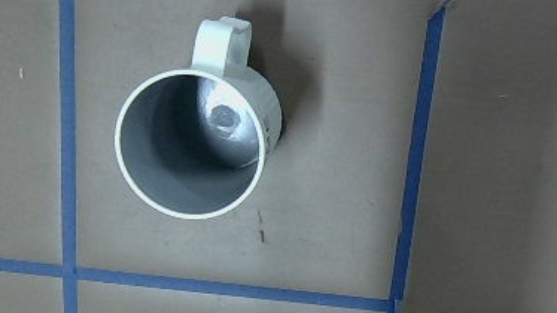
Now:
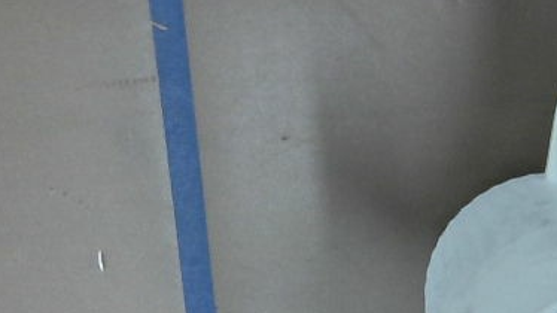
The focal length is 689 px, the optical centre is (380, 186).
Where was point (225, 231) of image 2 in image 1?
[84, 72]
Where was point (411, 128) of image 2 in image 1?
[180, 34]
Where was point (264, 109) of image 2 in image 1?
[109, 14]
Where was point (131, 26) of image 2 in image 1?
out of view
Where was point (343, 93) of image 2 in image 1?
[147, 11]
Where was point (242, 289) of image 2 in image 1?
[90, 103]
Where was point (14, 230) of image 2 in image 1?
out of view
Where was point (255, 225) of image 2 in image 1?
[100, 71]
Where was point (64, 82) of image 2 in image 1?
out of view
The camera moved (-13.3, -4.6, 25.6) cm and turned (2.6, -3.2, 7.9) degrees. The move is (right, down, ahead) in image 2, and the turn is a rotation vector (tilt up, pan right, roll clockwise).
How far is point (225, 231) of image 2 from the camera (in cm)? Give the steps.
Same point in image 1: (84, 72)
Lens distortion: small
Without the rotation = (84, 72) rotated by (-2.6, 3.2, -7.9) degrees = (120, 144)
Parallax in x = 120 - 225 = -105 px
Pixels from centre = 120 - 380 = -260 px
Depth = (focal length * move right - pixels from centre * move ahead) / parallax = (689 * (-13.3) - (-260) * 25.6) / (-105) = (-9163.7 - (-6656)) / (-105) = -2507.7 / (-105) = 23.9 cm
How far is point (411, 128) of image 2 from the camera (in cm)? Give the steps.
Same point in image 1: (180, 34)
Lens distortion: small
Without the rotation = (180, 34) rotated by (-2.6, 3.2, -7.9) degrees = (206, 94)
Parallax in x = 206 - 411 = -205 px
Pixels from centre = 206 - 380 = -174 px
Depth = (focal length * move right - pixels from centre * move ahead) / parallax = (689 * (-13.3) - (-174) * 25.6) / (-205) = (-9163.7 - (-4454.4)) / (-205) = -4709.3 / (-205) = 23.0 cm
